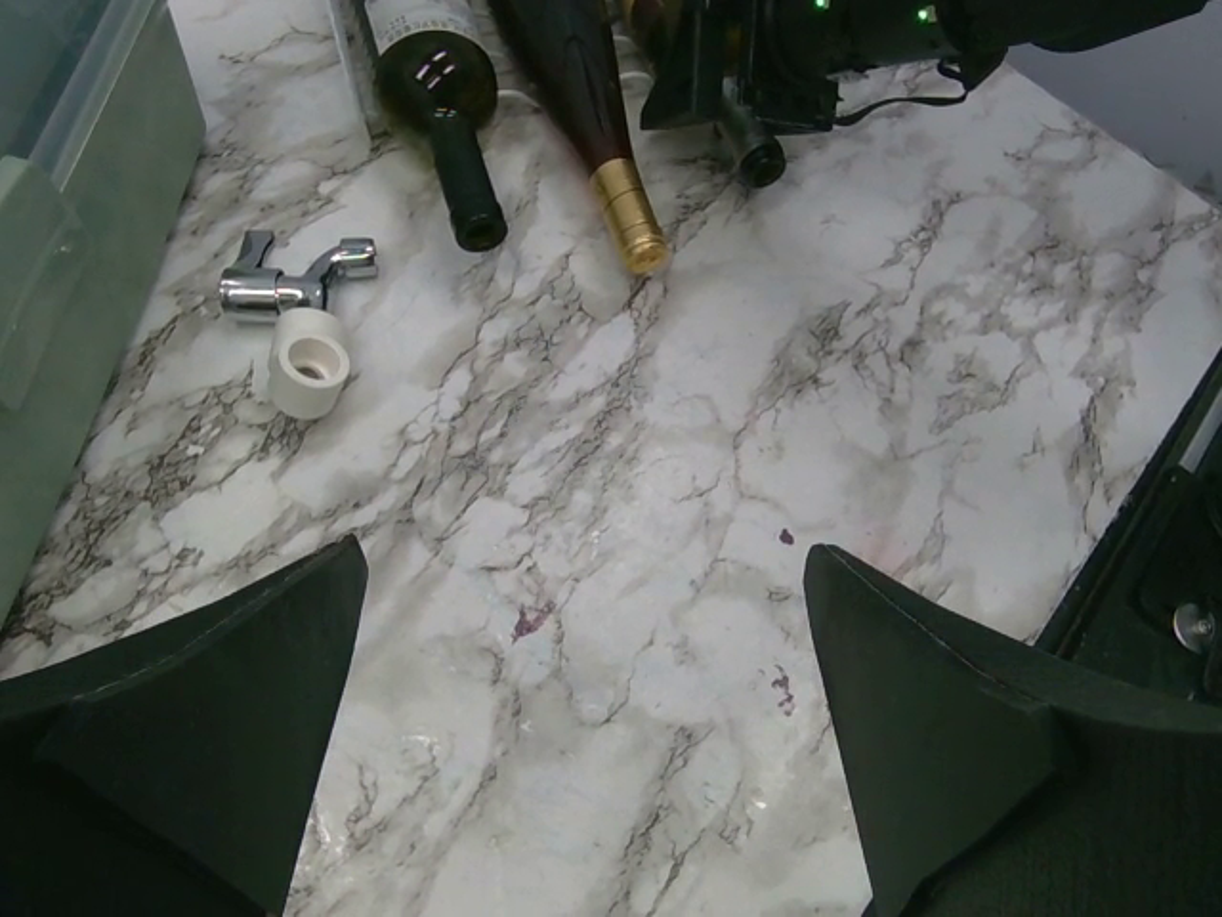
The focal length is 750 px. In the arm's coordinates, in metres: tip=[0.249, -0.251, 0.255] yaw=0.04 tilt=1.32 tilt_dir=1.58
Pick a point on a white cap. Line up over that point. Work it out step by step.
White cap: pixel (312, 367)
Going straight down, the gripper lands at: (544, 716)
Gap right in the image ≈ -0.125 m
Gap up in the image ≈ 0.160 m
Image right, in the arm's axes = (cos(yaw), sin(yaw)) = (cos(0.04), sin(0.04)) = (0.999, 0.040)
Image up, in the arm's axes = (-sin(yaw), cos(yaw)) = (-0.040, 0.999)
Move = gap right × image right + gap up × image up = -0.125 × (0.999, 0.040) + 0.160 × (-0.040, 0.999) = (-0.131, 0.155) m
Target = tip + move = (0.249, -0.251) + (-0.131, 0.155) = (0.118, -0.096) m
Length of the move = √((-0.131)² + 0.155²) = 0.203 m
Lined up before moving (within 0.02 m)? 0.203 ≥ 0.02, so no
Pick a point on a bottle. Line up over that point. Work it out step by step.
Bottle: pixel (434, 75)
Going straight down, the gripper lands at: (544, 716)
Gap right in the image ≈ -0.080 m
Gap up in the image ≈ 0.336 m
Image right, in the arm's axes = (cos(yaw), sin(yaw)) = (cos(0.04), sin(0.04)) = (0.999, 0.040)
Image up, in the arm's axes = (-sin(yaw), cos(yaw)) = (-0.040, 0.999)
Move = gap right × image right + gap up × image up = -0.080 × (0.999, 0.040) + 0.336 × (-0.040, 0.999) = (-0.093, 0.332) m
Target = tip + move = (0.249, -0.251) + (-0.093, 0.332) = (0.156, 0.081) m
Length of the move = √((-0.093)² + 0.332²) = 0.345 m
Lined up before moving (within 0.02 m)? 0.345 ≥ 0.02, so no
